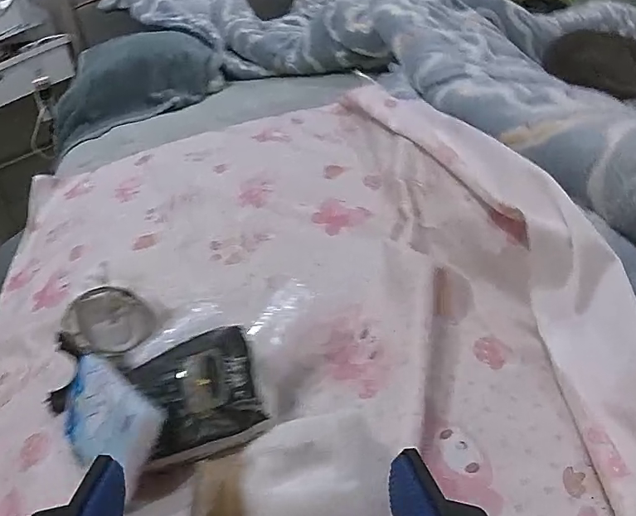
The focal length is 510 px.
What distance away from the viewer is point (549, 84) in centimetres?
48.5

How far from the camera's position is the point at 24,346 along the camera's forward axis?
0.35m

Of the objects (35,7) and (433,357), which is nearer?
(433,357)

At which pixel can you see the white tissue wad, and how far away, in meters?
(324, 503), 0.149 meters

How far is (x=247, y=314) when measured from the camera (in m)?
0.34

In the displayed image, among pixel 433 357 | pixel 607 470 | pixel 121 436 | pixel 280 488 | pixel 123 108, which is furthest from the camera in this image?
pixel 123 108

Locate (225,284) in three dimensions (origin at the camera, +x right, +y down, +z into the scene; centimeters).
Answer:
(-6.9, 1.9, 37.5)

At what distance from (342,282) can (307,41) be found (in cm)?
78.5

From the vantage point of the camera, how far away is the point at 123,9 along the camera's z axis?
131.5 cm

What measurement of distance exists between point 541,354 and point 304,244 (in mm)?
209

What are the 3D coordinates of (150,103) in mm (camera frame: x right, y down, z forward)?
(-348, -340, 1019)

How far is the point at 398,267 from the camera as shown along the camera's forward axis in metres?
0.32

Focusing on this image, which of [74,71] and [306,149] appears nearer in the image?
[306,149]

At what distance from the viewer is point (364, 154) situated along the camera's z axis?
55.0 cm

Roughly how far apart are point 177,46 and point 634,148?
103.0 centimetres

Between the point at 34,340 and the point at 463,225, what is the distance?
33.8 centimetres

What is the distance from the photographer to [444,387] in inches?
10.07

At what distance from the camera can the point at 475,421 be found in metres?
0.23
